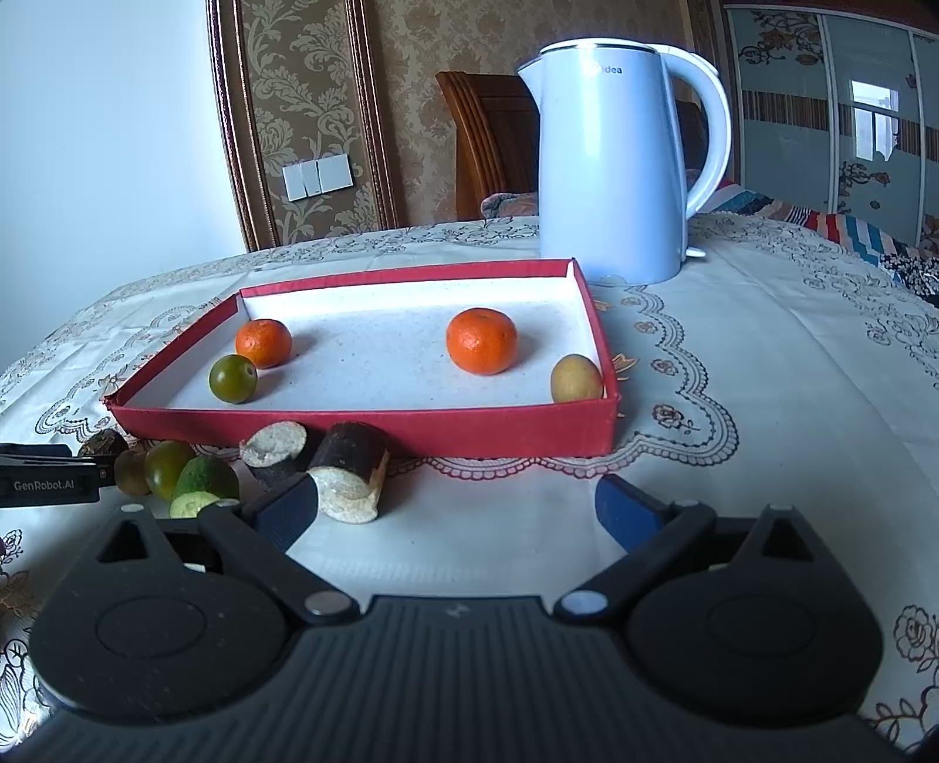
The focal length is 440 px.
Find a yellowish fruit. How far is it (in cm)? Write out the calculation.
Pixel: (575, 377)
Opposite edges: (550, 380), (600, 374)
Size in pixels = √((600 − 550)² + (380 − 374)²) = 50 px
Actual size ≈ 2.6 cm
Depth = focal length × actual size ÷ size in pixels = 440 × 2.6 ÷ 50 = 22.9 cm
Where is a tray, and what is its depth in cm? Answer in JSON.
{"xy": [370, 358], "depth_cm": 30.2}
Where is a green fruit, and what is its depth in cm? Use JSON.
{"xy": [233, 377], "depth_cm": 26.0}
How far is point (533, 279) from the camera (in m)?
0.342
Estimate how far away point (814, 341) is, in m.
0.248
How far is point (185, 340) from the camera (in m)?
0.321
